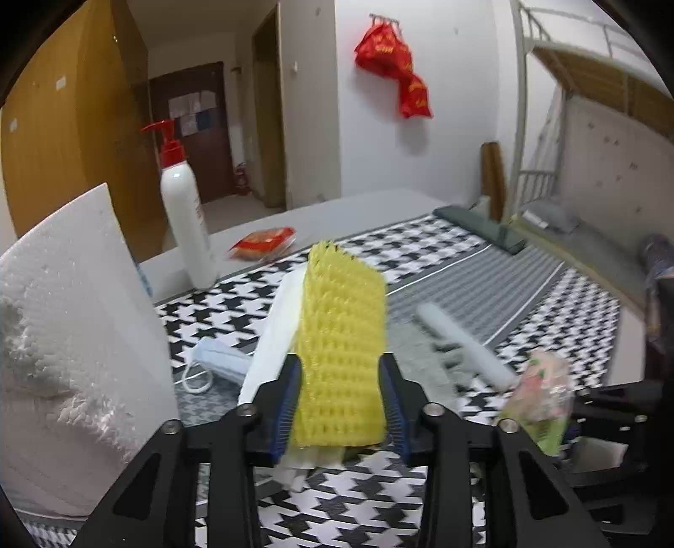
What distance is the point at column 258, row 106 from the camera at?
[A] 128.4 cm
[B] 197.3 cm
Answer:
B
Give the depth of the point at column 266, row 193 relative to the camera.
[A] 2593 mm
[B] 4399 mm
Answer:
A
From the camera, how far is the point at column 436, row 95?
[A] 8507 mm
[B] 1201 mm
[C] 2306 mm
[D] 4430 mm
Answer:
B
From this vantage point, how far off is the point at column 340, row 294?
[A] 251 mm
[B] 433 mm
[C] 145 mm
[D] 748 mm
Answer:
C
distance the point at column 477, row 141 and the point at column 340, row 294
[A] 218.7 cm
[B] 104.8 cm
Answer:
A
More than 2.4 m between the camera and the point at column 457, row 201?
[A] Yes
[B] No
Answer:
B
